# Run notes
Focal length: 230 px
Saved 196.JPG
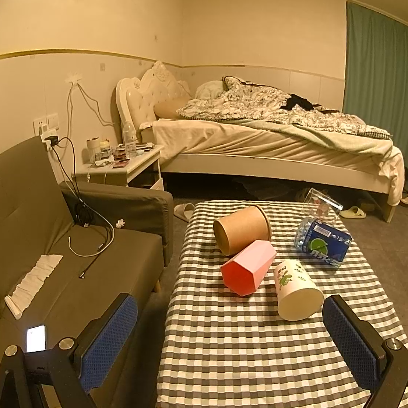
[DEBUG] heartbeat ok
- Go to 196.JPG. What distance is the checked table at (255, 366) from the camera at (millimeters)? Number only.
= 264
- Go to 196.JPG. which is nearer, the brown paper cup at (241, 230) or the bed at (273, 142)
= brown paper cup
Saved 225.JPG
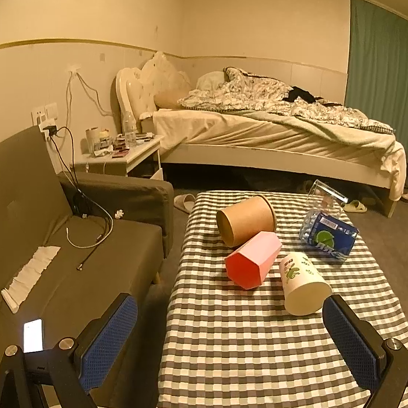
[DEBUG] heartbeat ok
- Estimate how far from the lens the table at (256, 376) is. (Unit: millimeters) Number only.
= 239
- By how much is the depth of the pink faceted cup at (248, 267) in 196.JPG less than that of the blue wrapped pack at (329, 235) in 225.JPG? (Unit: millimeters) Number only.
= 57
